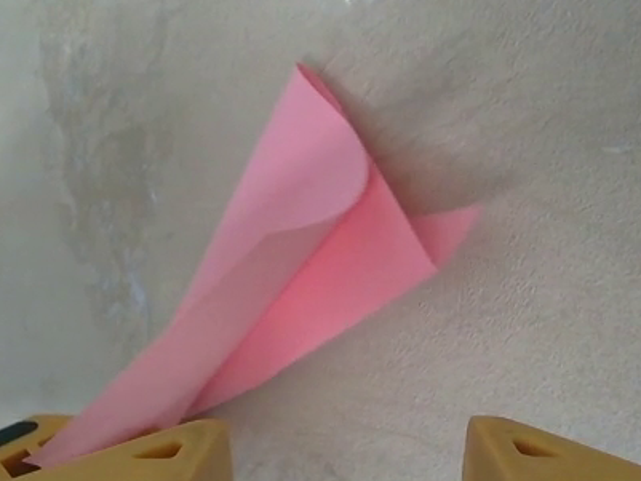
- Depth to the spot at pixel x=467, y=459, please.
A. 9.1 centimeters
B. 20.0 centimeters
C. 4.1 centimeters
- A
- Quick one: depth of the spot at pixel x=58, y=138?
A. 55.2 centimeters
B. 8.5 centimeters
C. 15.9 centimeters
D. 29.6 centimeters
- D
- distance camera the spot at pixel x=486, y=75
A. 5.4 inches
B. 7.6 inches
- A
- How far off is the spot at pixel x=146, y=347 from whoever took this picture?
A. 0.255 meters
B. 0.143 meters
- A
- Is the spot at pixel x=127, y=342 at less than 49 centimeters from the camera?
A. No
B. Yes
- B
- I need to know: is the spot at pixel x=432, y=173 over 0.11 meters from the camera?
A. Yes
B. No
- A
